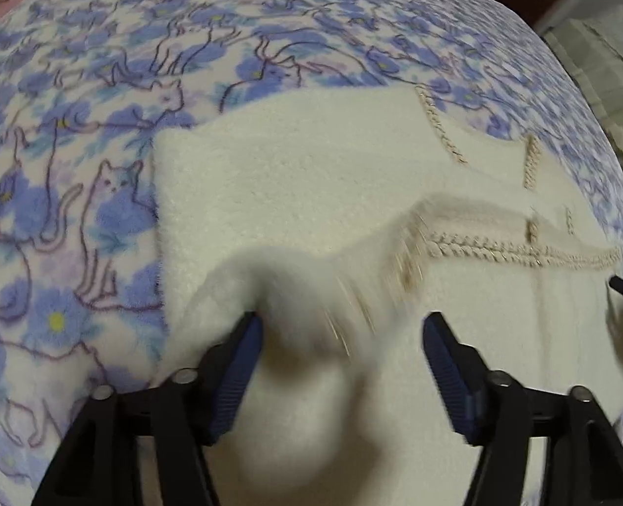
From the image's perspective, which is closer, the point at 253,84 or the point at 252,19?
the point at 253,84

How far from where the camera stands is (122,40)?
0.213 meters

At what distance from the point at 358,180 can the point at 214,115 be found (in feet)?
0.396

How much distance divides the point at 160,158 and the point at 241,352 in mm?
144

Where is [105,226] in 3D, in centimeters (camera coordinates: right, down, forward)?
(-13.4, -1.5, 16.3)

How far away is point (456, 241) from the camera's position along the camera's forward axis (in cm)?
19.4

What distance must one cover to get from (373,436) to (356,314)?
0.072 meters

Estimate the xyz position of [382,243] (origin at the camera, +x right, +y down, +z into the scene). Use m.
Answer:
(0.044, -0.006, 0.185)

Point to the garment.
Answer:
(319,302)

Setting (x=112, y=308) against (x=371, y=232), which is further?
(x=371, y=232)

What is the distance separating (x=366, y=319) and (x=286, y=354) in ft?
0.153

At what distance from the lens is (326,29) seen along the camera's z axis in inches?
11.37

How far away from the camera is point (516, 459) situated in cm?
4.0

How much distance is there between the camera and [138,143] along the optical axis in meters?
0.186

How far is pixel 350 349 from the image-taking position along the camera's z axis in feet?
0.497

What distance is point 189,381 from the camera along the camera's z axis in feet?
0.236

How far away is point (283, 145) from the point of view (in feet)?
0.652
